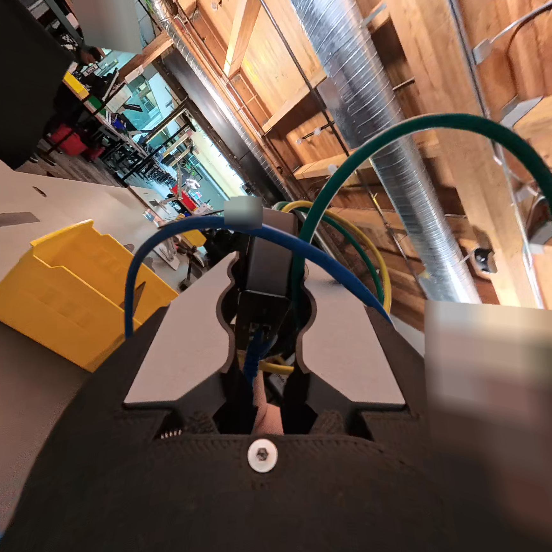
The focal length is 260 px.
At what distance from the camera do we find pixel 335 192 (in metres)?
0.11

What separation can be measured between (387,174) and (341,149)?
2.34 m

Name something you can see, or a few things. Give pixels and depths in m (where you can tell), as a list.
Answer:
- blue cord (197, 222)
- yellow bin (64, 302): 0.300 m
- grey table (15, 418): 0.236 m
- black switch (264, 279): 0.130 m
- yellow cord (373, 248)
- green cord (428, 120)

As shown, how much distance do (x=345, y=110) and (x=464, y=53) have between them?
0.90 meters

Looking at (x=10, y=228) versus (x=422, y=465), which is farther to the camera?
(x=10, y=228)

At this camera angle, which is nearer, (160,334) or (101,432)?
(101,432)

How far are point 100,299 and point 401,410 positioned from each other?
34.7 cm

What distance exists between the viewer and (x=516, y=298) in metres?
2.89

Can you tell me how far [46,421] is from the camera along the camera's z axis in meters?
0.26

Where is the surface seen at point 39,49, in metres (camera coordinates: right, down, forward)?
(-0.655, -0.631, 0.701)

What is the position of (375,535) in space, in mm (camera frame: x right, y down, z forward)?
(16, 41, 41)

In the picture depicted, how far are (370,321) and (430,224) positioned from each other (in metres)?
3.21

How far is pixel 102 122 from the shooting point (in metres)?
3.25

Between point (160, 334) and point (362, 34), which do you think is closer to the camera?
point (160, 334)

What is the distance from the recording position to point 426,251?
3090 millimetres

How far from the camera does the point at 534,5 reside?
1.72m

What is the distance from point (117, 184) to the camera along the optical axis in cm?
467.4

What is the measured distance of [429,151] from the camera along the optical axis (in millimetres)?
2678
